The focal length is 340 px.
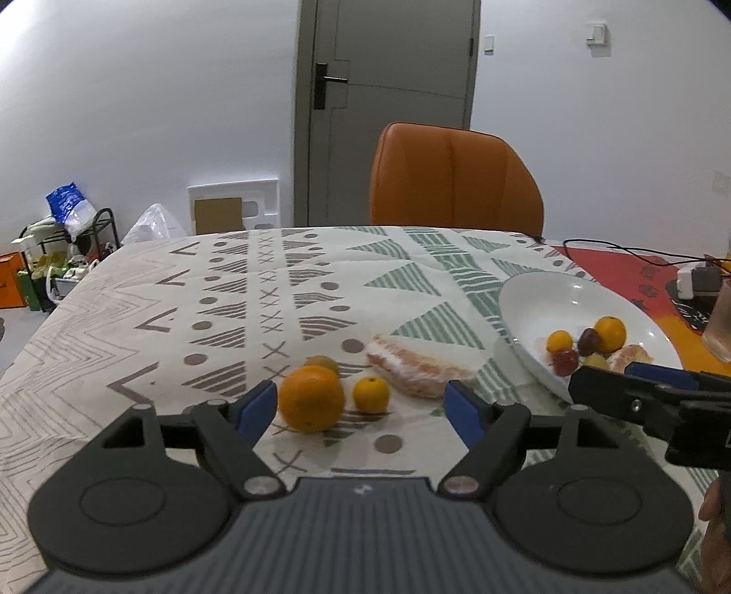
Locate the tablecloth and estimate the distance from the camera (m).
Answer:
(136, 320), 0.276 m

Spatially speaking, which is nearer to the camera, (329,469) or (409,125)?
(329,469)

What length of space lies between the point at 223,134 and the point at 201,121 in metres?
0.133

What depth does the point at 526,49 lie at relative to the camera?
3.211 feet

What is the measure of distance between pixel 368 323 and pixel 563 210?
42.42 inches

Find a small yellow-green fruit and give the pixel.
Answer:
[323,364]

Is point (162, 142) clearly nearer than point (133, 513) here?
No

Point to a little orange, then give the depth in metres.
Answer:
[370,395], 0.212 metres

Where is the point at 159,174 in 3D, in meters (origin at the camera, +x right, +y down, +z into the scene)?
(-0.995, -0.641, 1.367)

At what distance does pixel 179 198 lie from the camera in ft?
4.784

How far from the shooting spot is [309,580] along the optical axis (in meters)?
0.037

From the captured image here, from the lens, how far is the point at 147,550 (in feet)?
0.118

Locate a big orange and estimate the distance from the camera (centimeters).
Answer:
(311, 398), 18.3 centimeters

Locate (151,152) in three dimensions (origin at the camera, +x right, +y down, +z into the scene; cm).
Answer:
(-102.2, -74.3, 129.9)

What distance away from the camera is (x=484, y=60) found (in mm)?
1282

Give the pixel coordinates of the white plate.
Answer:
(548,296)

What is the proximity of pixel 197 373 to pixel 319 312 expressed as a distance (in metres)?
0.120

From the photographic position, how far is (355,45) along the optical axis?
1.235m

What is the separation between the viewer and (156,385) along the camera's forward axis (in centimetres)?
21.2

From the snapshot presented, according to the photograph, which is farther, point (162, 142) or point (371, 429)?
point (162, 142)

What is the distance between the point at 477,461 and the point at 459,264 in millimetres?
356

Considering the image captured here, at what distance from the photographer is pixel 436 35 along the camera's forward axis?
49.29 inches
